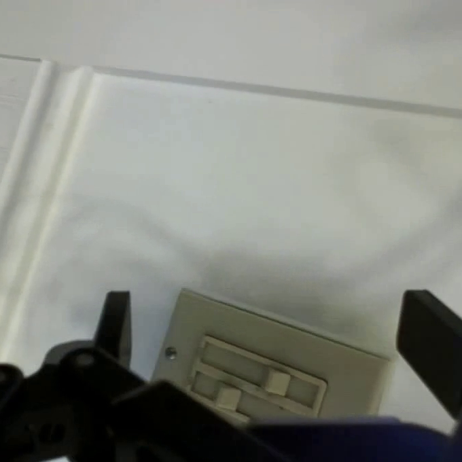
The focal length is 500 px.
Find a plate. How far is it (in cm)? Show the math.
Position in the image: (212, 312)
Endpoints: (164, 339), (377, 410)
Apparent span = sqrt((377 - 164)^2 + (410 - 339)^2) = 225 px
Actual span ≈ 11.2 cm
Distance from the camera = focal length * actual span / apparent span = 500 * 11.2 / 225 = 24.9 cm
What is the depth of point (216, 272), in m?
0.307
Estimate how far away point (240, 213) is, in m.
0.304
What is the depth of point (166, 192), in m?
0.326
